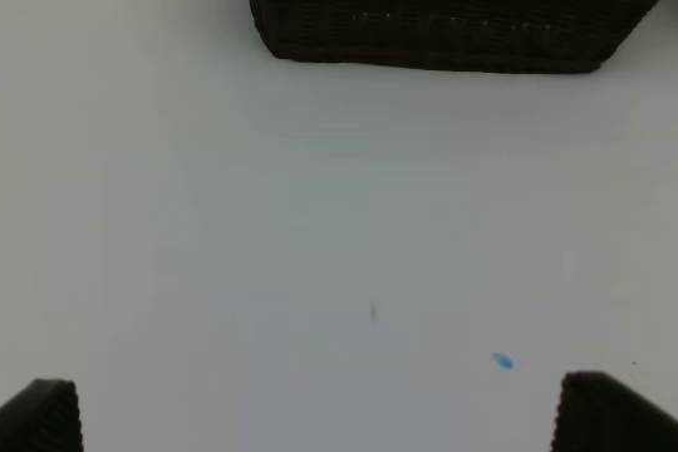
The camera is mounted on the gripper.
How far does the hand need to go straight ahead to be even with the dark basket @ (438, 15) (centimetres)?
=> 39.1
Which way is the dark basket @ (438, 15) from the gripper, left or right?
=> right
